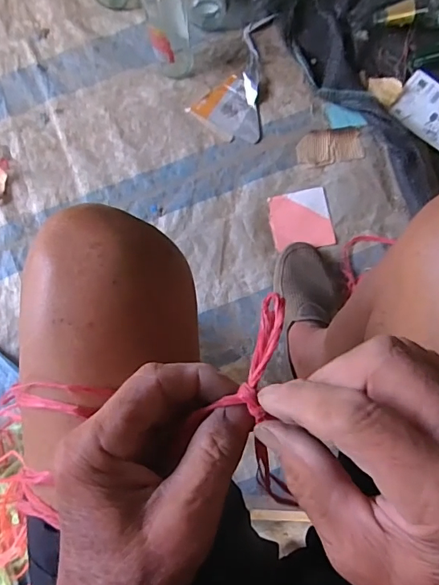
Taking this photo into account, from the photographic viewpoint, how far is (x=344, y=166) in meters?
0.868

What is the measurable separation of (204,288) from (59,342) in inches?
22.23

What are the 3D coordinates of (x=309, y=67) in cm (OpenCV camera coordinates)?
(17.1, -42.4, 92.9)

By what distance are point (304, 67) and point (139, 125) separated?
336 millimetres

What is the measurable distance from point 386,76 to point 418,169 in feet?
0.702

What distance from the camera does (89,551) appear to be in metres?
0.170

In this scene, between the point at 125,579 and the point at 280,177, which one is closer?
the point at 125,579

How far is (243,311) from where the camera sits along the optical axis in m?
0.792

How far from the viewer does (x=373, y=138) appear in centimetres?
88.8

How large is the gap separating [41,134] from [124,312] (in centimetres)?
78.4

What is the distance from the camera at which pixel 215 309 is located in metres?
0.794

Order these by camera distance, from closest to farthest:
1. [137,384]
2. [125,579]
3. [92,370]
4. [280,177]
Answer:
1. [125,579]
2. [137,384]
3. [92,370]
4. [280,177]

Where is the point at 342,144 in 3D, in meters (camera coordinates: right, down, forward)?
(0.229, -0.269, 0.888)

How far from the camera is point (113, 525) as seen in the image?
17.1 centimetres

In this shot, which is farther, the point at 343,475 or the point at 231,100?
the point at 231,100

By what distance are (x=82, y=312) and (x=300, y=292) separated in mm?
526

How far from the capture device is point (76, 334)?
245 mm

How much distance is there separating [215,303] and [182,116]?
37.8 cm

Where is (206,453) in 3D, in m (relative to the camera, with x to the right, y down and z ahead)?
(-0.006, 0.072, 0.192)

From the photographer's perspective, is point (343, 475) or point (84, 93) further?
point (84, 93)

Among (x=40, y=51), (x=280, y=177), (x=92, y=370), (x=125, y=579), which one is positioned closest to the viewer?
(x=125, y=579)

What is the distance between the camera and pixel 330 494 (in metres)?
0.177

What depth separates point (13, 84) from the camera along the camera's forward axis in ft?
3.110
